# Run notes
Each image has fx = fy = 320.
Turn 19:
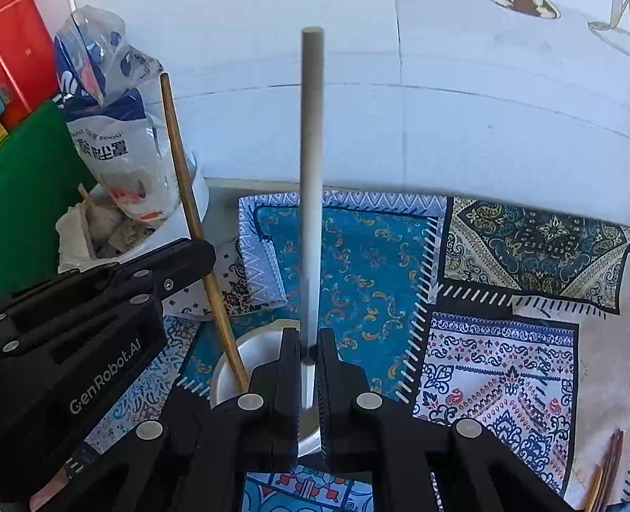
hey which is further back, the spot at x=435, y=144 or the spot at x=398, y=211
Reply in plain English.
It's the spot at x=398, y=211.
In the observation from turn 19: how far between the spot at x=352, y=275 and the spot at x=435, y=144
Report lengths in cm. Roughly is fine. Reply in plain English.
That's roughly 16 cm.
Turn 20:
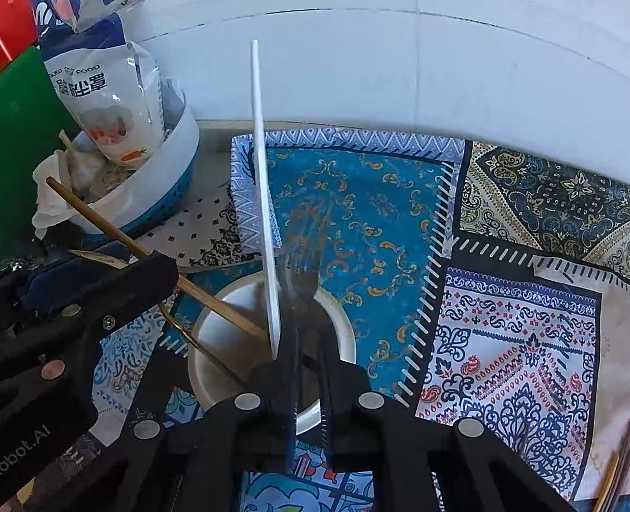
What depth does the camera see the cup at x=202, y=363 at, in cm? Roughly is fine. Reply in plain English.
Its depth is about 16 cm.
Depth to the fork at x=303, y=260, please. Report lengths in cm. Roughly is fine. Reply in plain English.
Roughly 29 cm from the viewpoint.
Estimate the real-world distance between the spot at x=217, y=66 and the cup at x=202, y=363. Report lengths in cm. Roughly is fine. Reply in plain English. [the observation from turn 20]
Around 28 cm, point to point.
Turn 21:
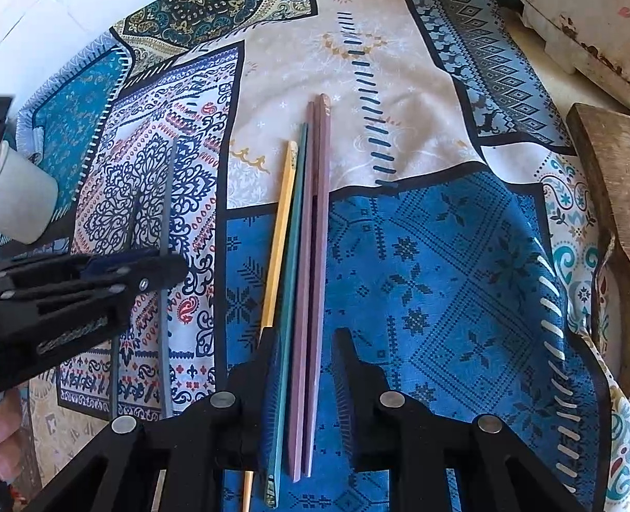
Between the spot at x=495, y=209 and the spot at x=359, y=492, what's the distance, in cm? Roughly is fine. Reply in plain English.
About 16 cm.
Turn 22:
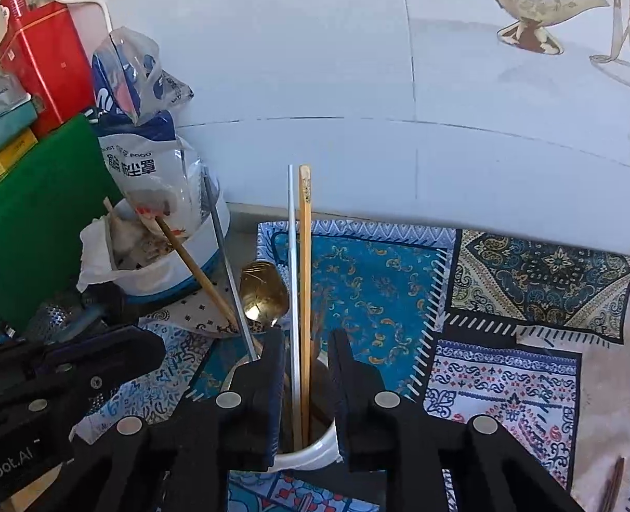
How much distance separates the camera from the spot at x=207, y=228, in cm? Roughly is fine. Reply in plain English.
Looks like 33 cm.
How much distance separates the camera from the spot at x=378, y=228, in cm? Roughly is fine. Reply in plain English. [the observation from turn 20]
29 cm.
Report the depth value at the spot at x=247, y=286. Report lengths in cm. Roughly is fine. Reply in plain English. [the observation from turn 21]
18 cm from the camera.
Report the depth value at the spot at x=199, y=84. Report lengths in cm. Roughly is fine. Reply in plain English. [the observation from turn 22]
The camera is 31 cm from the spot at x=199, y=84.
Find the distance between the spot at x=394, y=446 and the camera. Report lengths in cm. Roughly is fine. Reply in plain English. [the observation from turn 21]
The spot at x=394, y=446 sits about 7 cm away.
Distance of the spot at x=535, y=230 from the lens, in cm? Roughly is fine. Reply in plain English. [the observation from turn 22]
28 cm from the camera.
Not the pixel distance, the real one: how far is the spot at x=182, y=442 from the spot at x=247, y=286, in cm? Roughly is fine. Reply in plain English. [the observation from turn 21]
approx 12 cm
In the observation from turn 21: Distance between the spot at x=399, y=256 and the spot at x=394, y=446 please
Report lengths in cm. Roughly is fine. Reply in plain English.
Roughly 11 cm.
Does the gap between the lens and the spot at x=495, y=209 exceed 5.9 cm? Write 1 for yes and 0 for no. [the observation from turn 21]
1
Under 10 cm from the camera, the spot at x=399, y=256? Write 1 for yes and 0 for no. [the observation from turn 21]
0
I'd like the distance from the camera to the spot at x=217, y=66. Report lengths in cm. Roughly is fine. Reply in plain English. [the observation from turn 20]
It's 28 cm away.
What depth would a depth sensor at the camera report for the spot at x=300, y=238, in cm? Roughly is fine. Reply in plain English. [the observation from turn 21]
About 18 cm.
